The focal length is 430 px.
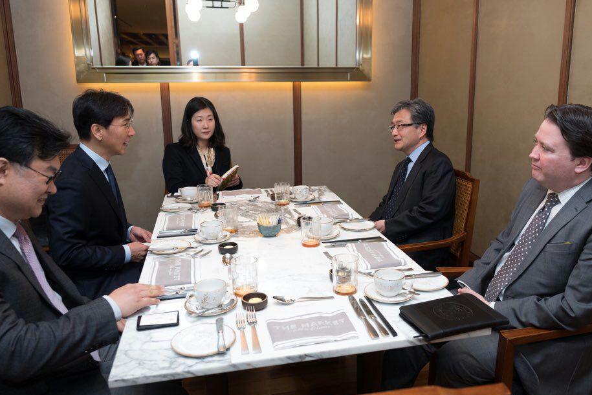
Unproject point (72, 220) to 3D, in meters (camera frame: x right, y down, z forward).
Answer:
(-0.97, 0.10, 1.86)

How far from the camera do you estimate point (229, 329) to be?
115 cm

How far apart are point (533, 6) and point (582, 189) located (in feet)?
5.87

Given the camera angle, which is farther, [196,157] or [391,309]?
[196,157]

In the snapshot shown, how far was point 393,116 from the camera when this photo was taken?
8.83 ft

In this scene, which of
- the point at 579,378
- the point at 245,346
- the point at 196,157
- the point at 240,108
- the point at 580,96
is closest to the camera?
the point at 245,346

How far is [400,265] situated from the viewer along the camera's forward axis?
5.23ft

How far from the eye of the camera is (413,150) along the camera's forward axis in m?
2.62

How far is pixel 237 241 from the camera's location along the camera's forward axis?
192 cm

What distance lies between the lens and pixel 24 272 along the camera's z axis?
1194 millimetres

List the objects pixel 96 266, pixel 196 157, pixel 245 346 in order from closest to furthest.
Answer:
pixel 245 346, pixel 96 266, pixel 196 157

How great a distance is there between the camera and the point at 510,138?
3.00 meters

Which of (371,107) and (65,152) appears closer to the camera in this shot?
(65,152)

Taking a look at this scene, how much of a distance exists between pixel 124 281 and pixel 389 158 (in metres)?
3.06

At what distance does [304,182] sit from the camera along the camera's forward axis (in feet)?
14.0

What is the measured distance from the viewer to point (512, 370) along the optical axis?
1308 mm

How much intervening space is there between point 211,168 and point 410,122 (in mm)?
1615

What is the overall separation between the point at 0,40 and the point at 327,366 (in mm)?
3447

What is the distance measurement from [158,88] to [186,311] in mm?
2938

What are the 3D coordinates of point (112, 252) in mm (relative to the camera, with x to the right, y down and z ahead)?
(-845, 254, 1973)

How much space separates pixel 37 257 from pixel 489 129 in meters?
2.99

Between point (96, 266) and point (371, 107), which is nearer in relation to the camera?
point (96, 266)

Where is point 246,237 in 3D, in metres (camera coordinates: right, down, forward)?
(-0.23, 0.18, 1.98)
